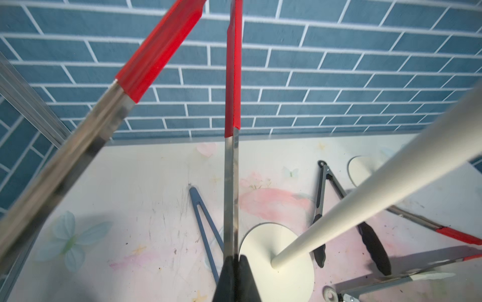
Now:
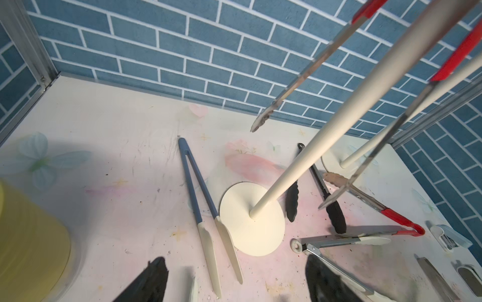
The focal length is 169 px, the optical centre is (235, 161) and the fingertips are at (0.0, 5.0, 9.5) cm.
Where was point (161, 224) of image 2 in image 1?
[180, 290]
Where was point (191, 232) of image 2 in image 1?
[211, 295]
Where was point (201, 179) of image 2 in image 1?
[216, 230]
